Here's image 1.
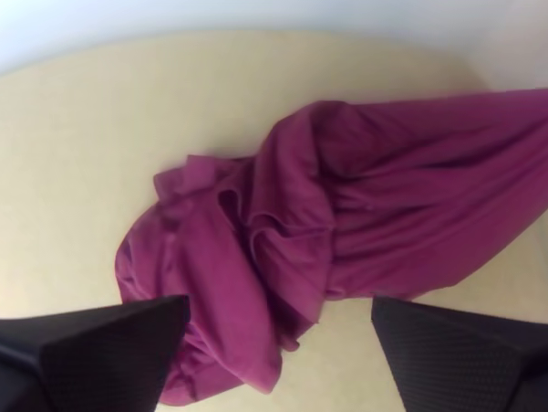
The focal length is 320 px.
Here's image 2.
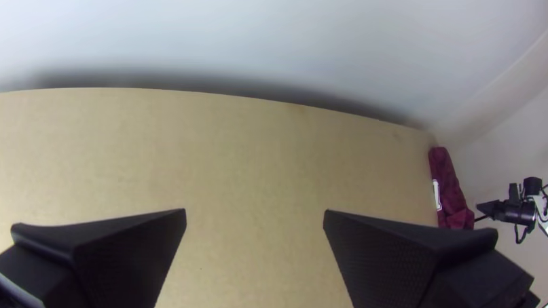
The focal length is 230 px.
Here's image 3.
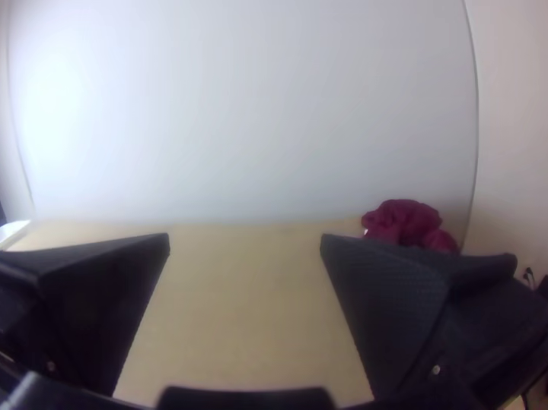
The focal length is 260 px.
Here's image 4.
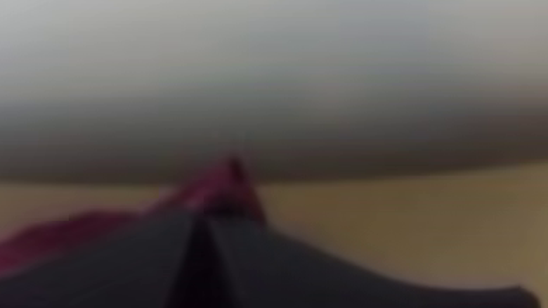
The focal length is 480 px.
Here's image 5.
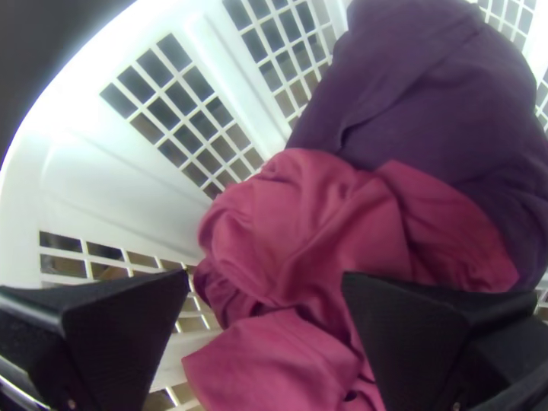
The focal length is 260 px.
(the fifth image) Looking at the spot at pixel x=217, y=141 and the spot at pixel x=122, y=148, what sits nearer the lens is the spot at pixel x=122, y=148.
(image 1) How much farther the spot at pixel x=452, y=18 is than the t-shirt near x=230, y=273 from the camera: 487 mm.
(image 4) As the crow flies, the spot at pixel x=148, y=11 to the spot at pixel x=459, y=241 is 272 mm.
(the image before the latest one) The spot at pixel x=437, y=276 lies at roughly 253 mm from the camera.
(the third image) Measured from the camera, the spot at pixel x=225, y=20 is 543 mm away.
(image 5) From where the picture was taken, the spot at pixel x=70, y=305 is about 41 mm away.
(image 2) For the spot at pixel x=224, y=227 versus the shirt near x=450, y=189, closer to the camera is the spot at pixel x=224, y=227.
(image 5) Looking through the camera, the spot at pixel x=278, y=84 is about 277 mm away.
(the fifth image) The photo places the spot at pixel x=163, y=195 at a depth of 272 mm.
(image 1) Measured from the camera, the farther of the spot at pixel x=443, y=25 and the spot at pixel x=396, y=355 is the spot at pixel x=443, y=25.
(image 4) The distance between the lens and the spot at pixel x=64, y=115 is 445 mm.
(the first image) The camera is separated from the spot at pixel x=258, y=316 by 210 mm.
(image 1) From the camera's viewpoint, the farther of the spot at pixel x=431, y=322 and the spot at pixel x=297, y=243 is the spot at pixel x=297, y=243.
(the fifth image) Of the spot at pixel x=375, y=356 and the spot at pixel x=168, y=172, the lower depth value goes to the spot at pixel x=375, y=356.
